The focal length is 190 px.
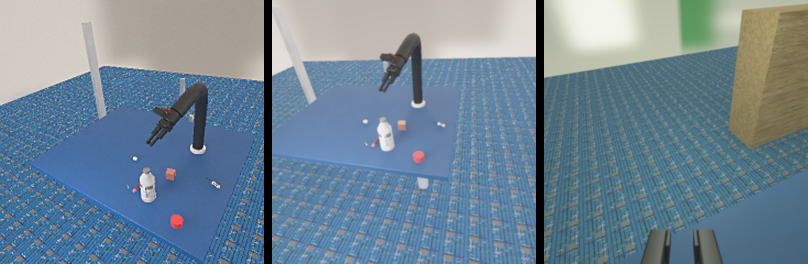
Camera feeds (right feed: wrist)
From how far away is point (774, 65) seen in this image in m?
1.348

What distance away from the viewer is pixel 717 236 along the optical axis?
40.0 cm

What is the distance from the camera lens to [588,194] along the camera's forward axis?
5.013ft

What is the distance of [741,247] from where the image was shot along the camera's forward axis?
1.241 ft

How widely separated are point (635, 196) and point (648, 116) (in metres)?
1.184

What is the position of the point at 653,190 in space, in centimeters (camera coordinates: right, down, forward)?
(-17.5, 46.3, 150.8)

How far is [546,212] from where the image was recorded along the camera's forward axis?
4.702 feet

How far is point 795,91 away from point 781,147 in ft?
1.759

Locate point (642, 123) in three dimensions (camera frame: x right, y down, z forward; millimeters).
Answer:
(-398, -96, 2298)

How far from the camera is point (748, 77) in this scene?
154.9cm

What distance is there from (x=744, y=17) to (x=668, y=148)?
1.289 m

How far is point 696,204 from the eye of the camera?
137.9cm

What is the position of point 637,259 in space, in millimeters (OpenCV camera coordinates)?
(-75, 253, 379)

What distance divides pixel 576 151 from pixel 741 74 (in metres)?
1.766

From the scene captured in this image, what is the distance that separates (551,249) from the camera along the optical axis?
1219 millimetres

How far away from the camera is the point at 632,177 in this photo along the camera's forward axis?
5.368 feet
